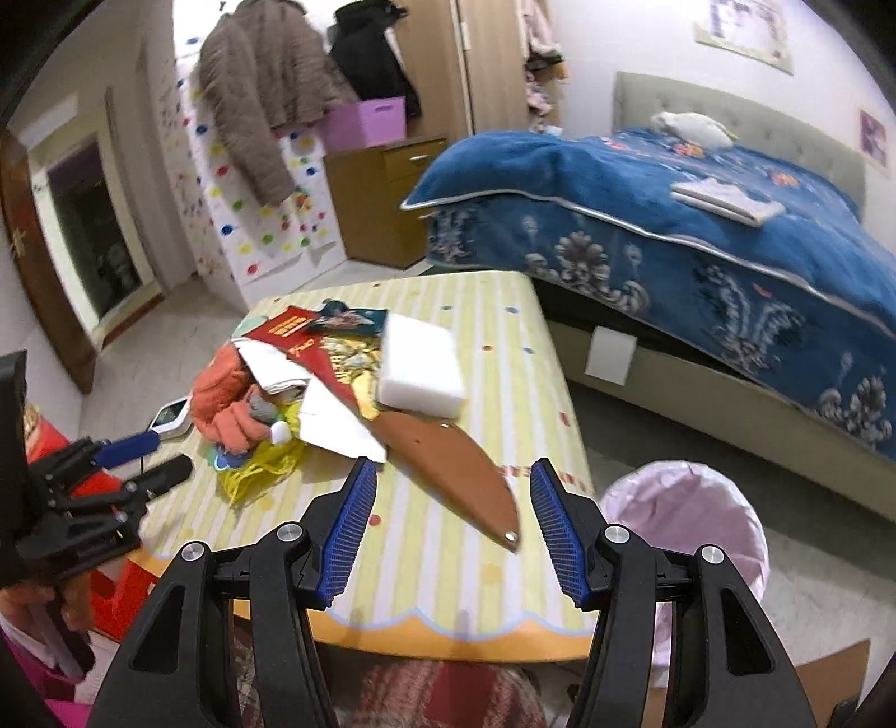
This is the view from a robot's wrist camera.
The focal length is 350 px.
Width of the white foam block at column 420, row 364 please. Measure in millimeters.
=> Approximately 70 millimeters.
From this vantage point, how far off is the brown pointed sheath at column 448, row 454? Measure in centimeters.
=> That's 25.5 centimeters.
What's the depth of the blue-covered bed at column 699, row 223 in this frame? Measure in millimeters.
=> It's roughly 349 millimeters from the lens.
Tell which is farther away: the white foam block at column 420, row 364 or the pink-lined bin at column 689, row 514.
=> The pink-lined bin is farther.
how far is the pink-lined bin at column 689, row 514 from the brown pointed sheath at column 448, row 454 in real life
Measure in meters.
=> Roughly 0.412 meters.
